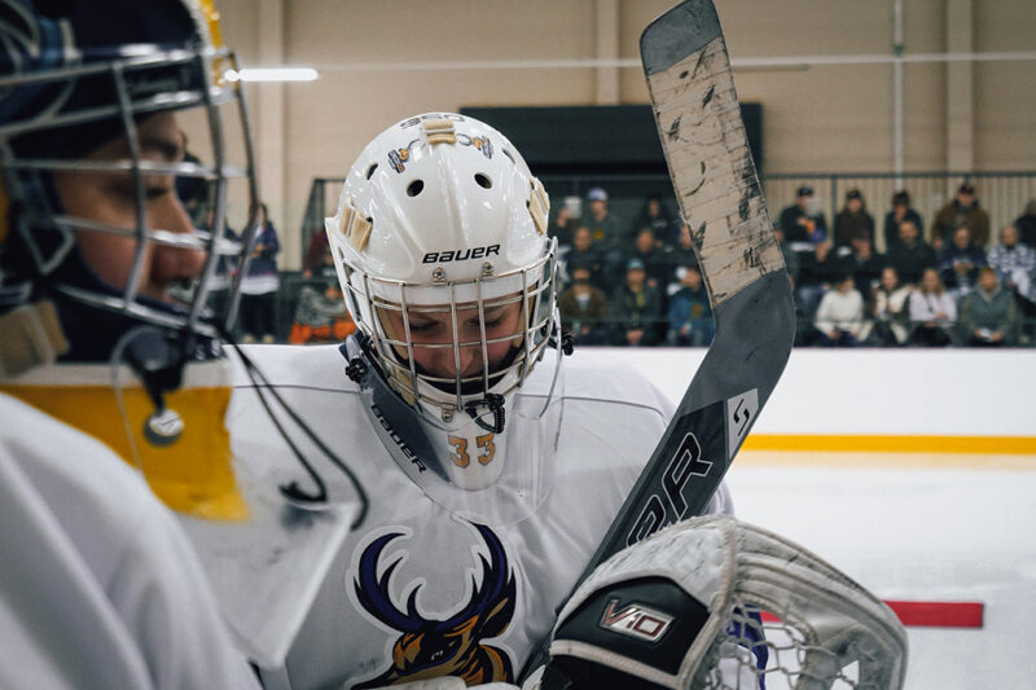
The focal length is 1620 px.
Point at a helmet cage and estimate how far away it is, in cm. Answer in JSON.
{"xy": [450, 303], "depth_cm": 156.5}
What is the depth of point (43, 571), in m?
0.925
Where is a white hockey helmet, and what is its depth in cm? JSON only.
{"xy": [446, 262], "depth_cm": 156.7}
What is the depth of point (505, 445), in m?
1.671
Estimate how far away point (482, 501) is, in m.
1.661
